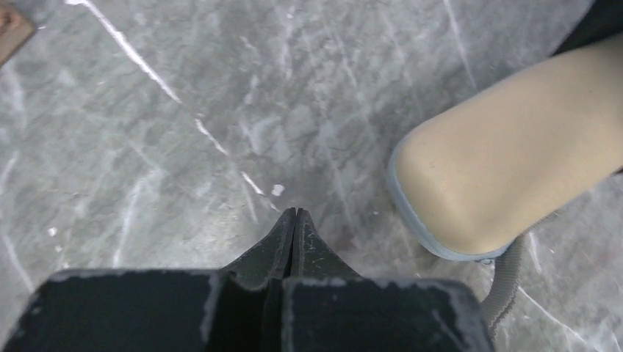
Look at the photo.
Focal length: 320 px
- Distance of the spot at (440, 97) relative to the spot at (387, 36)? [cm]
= 5.0
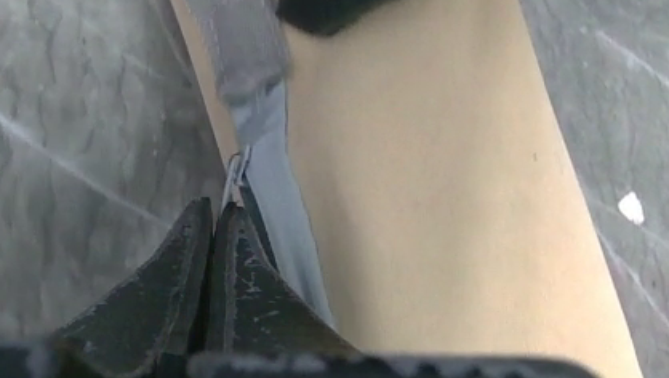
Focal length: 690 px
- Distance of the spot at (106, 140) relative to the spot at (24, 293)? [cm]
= 4.4
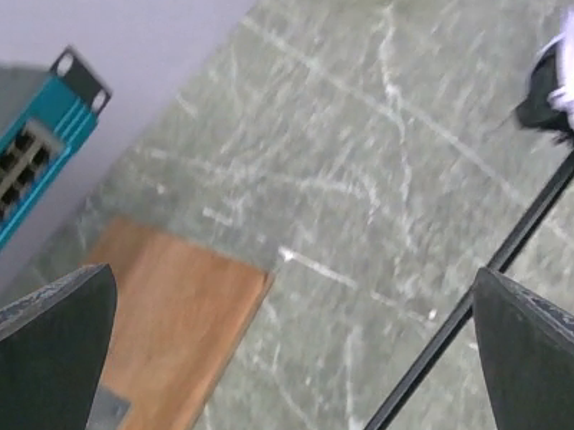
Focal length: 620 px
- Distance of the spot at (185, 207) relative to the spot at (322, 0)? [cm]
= 34.7
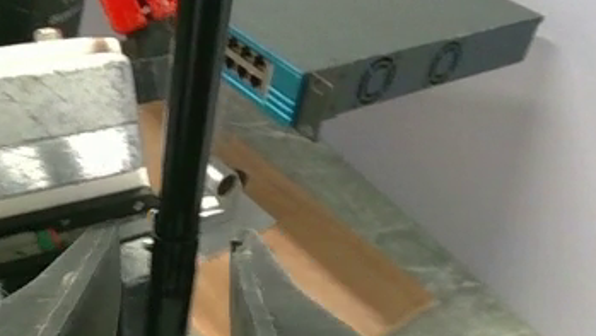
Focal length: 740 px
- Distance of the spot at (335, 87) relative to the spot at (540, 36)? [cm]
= 26.8
